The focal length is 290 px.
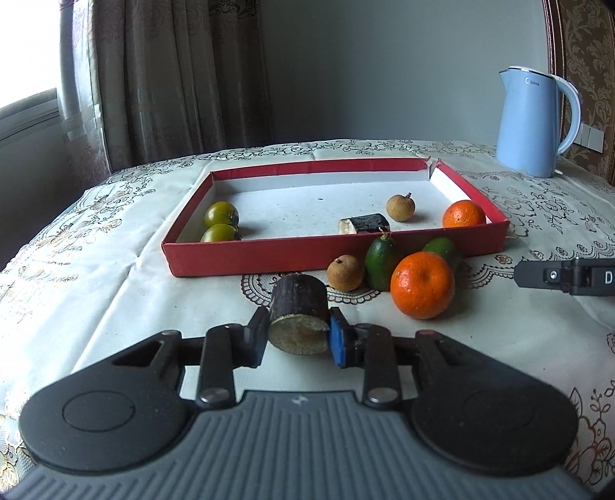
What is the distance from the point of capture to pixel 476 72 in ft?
2.59

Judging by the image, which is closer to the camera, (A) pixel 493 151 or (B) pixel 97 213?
(B) pixel 97 213

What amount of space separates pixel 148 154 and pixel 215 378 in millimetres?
760

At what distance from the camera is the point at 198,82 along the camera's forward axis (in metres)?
0.80

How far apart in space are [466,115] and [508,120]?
55.9 cm

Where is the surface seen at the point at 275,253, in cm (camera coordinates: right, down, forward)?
(-1.8, 0.8, 21.4)

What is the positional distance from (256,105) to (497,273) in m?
1.25

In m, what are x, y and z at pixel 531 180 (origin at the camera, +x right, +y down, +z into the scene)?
(0.444, -0.120, 0.404)

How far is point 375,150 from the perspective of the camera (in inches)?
21.44

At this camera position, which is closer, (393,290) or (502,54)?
(393,290)

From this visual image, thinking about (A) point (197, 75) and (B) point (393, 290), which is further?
(A) point (197, 75)

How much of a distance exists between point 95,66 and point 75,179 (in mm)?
312

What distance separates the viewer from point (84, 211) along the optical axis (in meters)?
0.39

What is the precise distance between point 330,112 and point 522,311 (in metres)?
1.15

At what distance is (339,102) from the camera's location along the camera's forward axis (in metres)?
1.10

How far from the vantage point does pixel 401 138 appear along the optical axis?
107.2 cm

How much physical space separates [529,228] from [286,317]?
0.31m

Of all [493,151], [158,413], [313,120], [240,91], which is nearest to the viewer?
[158,413]

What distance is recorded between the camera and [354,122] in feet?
3.67

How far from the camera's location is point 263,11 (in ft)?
3.21

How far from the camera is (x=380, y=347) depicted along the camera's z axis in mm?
84

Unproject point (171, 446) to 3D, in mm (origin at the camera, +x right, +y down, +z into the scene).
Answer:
(-25, 39, 41)

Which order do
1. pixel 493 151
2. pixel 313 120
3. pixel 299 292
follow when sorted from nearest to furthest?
pixel 299 292 → pixel 493 151 → pixel 313 120
